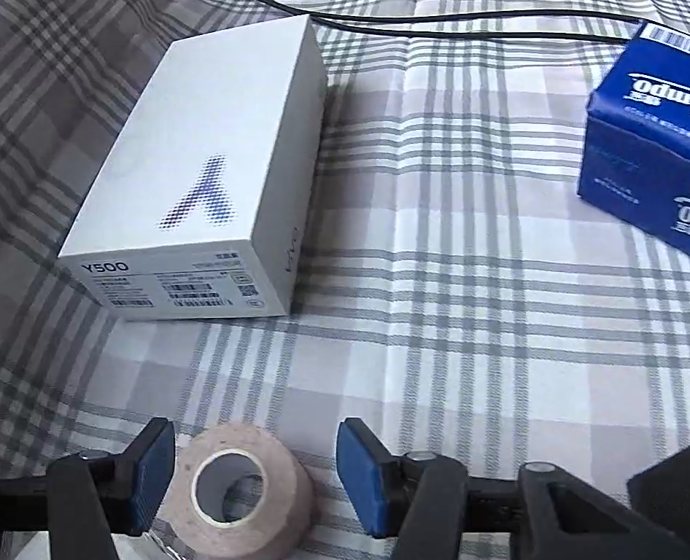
depth at the spot at [622, 231]	8.8 inches
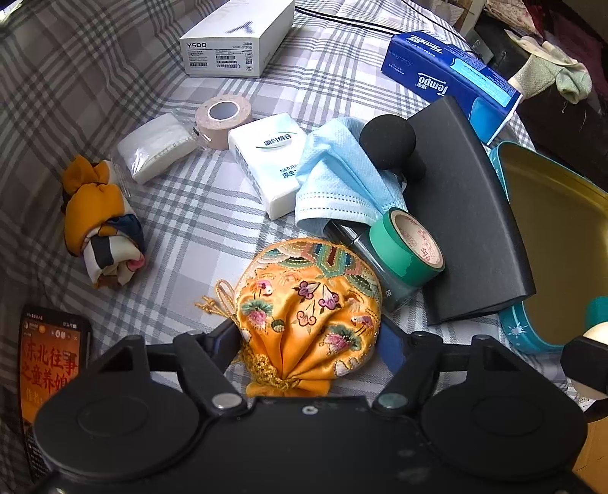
depth at the spot at [448, 155]	7.0 inches
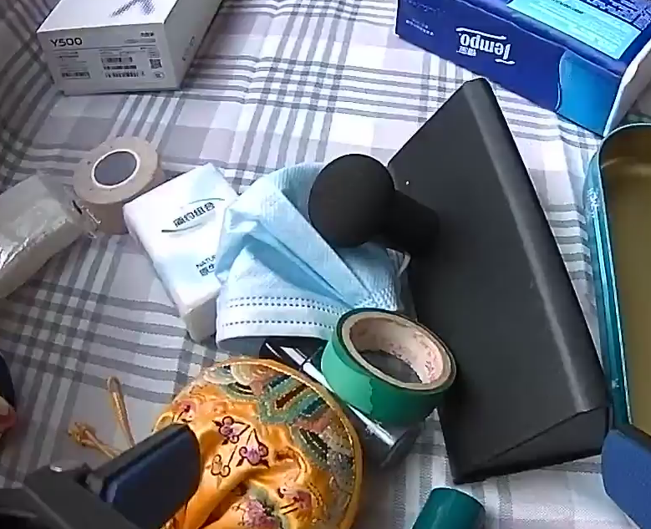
depth at the spot at [159, 181]	12.3 inches
